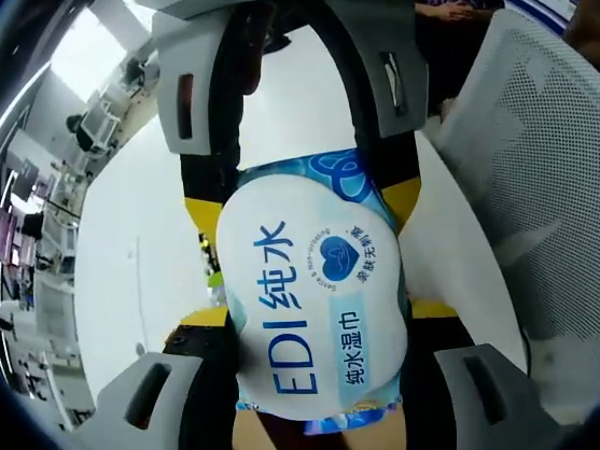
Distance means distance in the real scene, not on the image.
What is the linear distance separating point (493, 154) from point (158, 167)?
0.63m

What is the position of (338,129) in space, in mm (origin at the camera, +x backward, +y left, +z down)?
(-311, -56, -139)

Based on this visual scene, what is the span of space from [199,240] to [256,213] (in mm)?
285

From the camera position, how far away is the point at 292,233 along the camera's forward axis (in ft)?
0.29

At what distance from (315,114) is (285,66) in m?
0.20

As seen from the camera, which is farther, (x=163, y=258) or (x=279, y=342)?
(x=163, y=258)

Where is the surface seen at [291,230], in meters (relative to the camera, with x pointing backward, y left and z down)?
(-0.089, 0.003, 0.002)

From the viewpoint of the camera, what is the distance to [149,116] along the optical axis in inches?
96.09

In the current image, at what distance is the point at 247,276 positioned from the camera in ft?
0.29

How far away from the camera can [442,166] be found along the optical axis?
0.24 m

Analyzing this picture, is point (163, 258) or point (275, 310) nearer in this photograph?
point (275, 310)

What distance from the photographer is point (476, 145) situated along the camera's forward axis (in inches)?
7.60

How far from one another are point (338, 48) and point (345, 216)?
65 mm

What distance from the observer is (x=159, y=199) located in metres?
0.42

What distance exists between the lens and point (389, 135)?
78mm

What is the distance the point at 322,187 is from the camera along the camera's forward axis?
0.09m

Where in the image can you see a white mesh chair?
(560, 190)

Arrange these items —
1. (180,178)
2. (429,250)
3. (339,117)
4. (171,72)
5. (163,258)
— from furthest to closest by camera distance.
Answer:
(180,178)
(163,258)
(339,117)
(429,250)
(171,72)

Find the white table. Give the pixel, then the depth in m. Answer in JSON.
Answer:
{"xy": [140, 277], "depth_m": 0.375}
